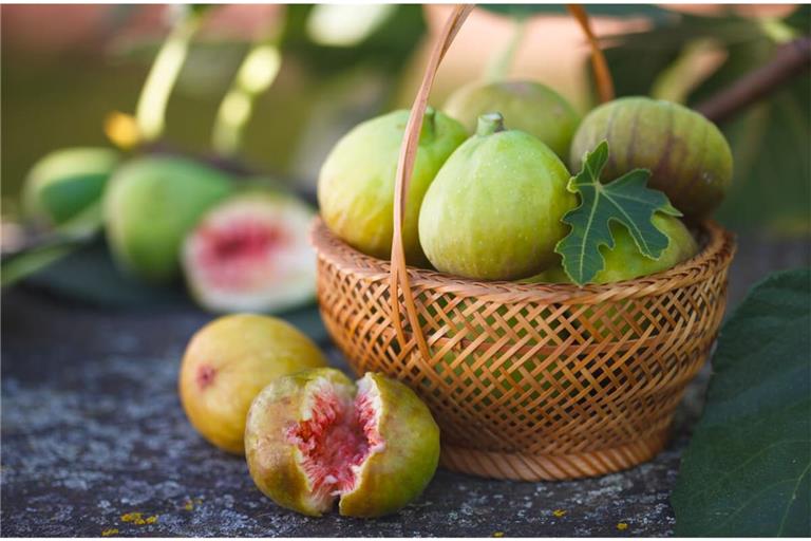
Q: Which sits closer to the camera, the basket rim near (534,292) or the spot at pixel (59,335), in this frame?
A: The basket rim near (534,292).
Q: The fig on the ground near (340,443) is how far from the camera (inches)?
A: 16.5 inches.
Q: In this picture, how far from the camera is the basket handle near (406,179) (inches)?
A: 15.9 inches.
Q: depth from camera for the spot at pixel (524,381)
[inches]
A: 16.2 inches.
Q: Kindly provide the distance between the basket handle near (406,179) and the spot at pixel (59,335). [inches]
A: 9.6 inches.
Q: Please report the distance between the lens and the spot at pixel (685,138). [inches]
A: 17.0 inches.
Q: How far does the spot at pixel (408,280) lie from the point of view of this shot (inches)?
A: 15.9 inches.
